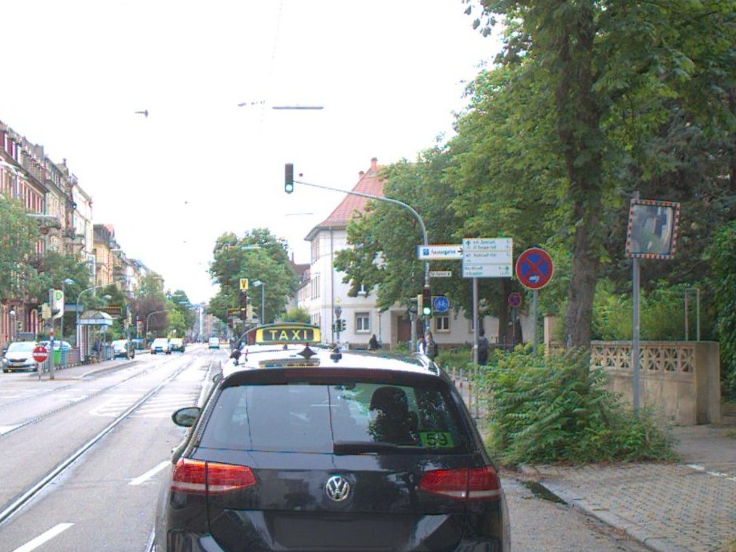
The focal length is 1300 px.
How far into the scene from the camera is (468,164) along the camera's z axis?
47382 mm

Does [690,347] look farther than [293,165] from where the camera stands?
No

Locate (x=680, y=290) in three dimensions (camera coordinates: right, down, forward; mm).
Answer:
(6714, 320, 28321)

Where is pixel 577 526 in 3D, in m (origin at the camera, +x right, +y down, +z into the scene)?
(1.86, 2.12, 11.54)

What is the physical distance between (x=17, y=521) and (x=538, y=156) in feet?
31.2

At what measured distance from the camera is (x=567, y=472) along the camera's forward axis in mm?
16298

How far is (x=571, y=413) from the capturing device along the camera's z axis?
17608mm

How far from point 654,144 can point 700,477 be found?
29.1 ft

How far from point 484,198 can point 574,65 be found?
31071mm

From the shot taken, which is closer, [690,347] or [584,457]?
[584,457]

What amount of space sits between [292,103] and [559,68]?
2564 centimetres

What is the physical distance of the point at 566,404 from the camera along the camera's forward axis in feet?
56.8

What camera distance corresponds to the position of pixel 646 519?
11.9m

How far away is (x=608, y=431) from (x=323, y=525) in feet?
39.0

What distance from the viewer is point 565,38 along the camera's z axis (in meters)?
17.4

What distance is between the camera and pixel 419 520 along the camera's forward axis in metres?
5.74

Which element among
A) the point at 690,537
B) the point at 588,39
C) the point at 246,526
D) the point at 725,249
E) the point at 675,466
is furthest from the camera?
the point at 725,249

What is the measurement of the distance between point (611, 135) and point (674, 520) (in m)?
10.6

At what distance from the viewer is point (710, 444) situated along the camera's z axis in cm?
1881

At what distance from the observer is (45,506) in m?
11.9

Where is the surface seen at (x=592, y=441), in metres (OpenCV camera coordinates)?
(2.92, 2.06, 16.99)

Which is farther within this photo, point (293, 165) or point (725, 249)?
point (293, 165)

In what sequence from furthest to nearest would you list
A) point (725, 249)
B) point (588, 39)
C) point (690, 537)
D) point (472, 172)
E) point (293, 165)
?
point (472, 172) → point (293, 165) → point (725, 249) → point (588, 39) → point (690, 537)
